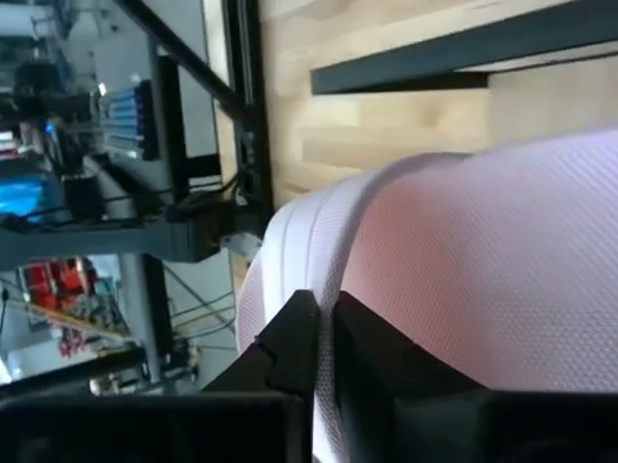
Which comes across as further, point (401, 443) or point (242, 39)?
point (242, 39)

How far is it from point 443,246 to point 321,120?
0.40 metres

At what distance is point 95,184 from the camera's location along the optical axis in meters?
1.14

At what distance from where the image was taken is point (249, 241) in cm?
63.8

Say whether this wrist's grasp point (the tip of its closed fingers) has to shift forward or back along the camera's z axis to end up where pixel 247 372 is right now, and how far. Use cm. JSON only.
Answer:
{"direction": "back", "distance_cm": 4.7}

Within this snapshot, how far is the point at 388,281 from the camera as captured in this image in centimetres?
14.2

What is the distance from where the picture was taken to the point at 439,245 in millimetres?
144

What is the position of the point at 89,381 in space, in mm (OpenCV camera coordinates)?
(-531, 363, 966)

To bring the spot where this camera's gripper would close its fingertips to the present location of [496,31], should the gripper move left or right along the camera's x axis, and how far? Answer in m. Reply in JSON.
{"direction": "right", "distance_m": 0.051}

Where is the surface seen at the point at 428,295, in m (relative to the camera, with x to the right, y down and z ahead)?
(0.039, 0.021, 0.142)

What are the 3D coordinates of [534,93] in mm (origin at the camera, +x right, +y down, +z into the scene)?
(139, -86, 266)

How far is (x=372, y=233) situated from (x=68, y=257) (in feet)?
1.66

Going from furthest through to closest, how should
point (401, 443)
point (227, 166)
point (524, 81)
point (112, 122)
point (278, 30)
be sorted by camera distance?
point (112, 122)
point (227, 166)
point (278, 30)
point (524, 81)
point (401, 443)

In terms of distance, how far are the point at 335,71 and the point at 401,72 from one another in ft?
0.13

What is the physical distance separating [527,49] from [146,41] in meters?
0.86

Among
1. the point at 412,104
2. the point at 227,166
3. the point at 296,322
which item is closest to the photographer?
the point at 296,322

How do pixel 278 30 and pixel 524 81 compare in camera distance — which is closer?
pixel 524 81

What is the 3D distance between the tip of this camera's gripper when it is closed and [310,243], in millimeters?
17

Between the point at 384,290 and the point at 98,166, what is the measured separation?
4.027 feet

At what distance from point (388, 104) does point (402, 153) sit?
5.2 centimetres

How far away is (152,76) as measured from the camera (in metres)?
0.82

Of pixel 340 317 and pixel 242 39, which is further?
pixel 242 39

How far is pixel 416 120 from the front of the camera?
1.322 feet

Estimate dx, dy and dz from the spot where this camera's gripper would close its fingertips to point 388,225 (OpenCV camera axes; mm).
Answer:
(24, -22, 33)

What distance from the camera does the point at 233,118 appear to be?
1.973ft

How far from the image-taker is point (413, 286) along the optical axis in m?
0.14

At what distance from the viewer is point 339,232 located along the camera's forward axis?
4.07 inches
